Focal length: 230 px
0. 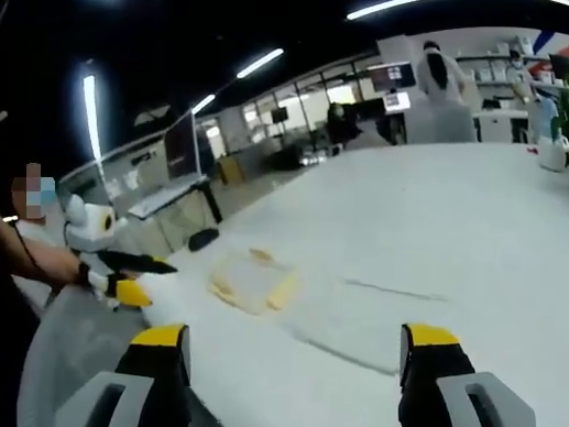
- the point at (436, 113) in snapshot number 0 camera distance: 1.282 m.
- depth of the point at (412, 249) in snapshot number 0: 0.324 m.
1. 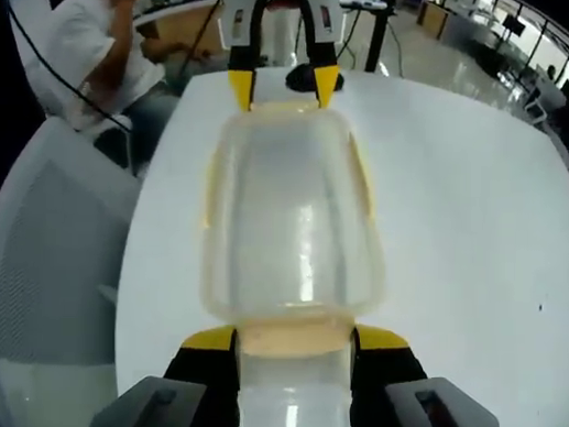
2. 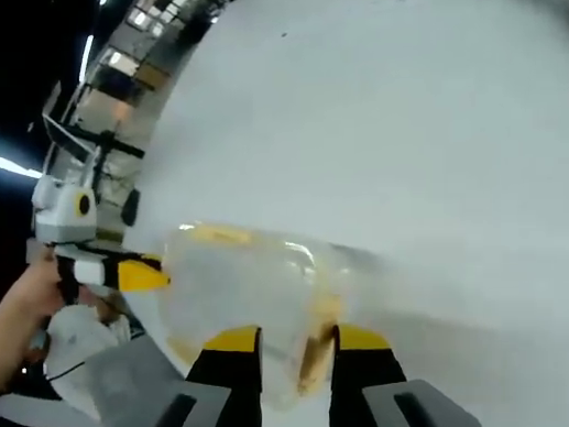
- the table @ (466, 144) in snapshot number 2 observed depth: 0.137 m.
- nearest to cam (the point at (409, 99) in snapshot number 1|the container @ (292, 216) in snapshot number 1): The container @ (292, 216) in snapshot number 1.
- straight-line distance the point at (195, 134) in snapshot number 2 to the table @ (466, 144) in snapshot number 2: 0.419 m.
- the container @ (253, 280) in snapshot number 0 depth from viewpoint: 0.388 m.
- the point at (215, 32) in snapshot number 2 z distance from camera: 0.611 m.
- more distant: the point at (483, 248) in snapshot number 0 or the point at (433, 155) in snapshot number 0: The point at (433, 155) in snapshot number 0.
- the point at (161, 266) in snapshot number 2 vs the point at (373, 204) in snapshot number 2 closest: The point at (373, 204) in snapshot number 2.
